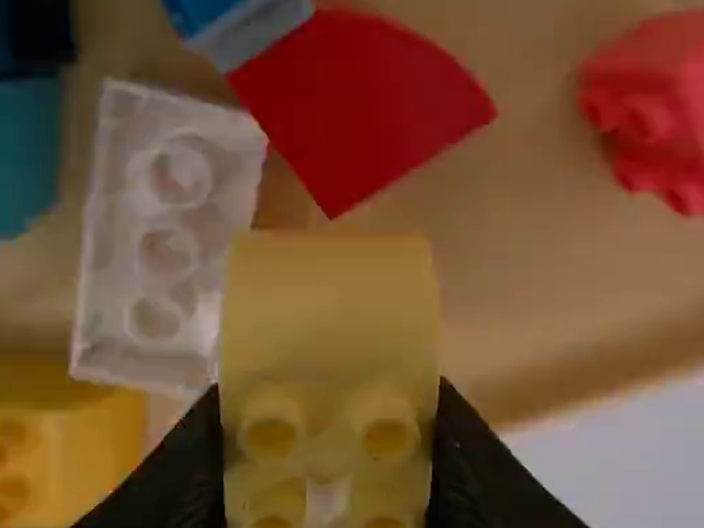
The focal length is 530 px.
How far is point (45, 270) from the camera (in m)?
0.114
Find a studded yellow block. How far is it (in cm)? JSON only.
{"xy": [11, 442], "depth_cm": 10.7}
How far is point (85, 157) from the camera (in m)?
0.107
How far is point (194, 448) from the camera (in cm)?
6.8
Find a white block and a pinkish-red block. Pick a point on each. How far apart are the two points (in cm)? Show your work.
White block: pixel (169, 232), depth ~ 9.9 cm
Pinkish-red block: pixel (681, 117), depth ~ 8.3 cm
Offset across the image ~ 8.7 cm
Depth offset = 9.9 - 8.3 = 1.6 cm
Distance = sqrt(offset across the image**2 + depth offset**2) = sqrt(8.7**2 + 1.6**2) = 8.8 cm
